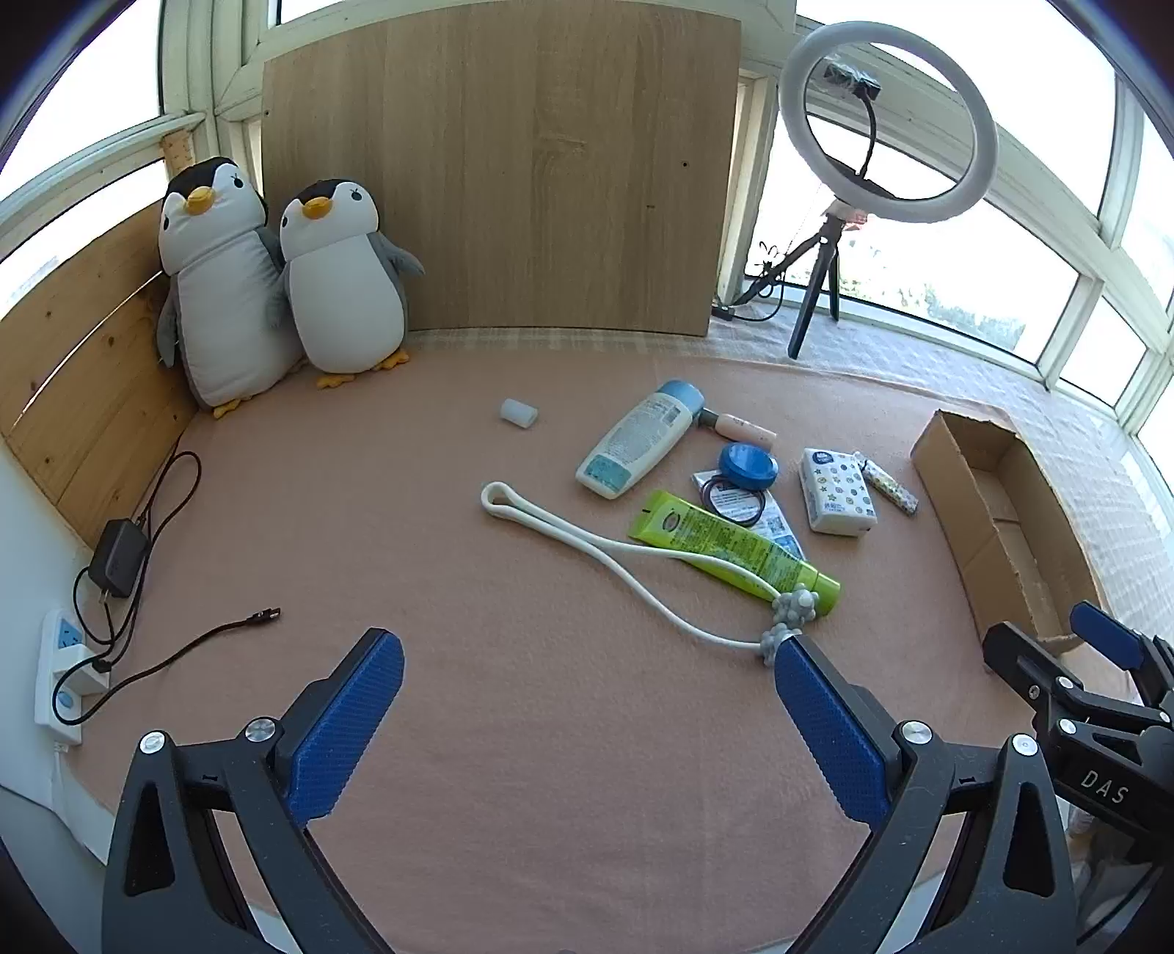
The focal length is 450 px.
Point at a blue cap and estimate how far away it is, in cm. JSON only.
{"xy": [679, 389], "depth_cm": 39.2}
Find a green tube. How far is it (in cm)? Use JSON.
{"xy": [670, 521], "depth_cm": 32.3}
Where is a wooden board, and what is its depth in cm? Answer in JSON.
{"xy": [544, 150], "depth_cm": 37.0}
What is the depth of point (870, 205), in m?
0.368
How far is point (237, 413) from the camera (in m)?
0.394
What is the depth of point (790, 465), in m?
0.381
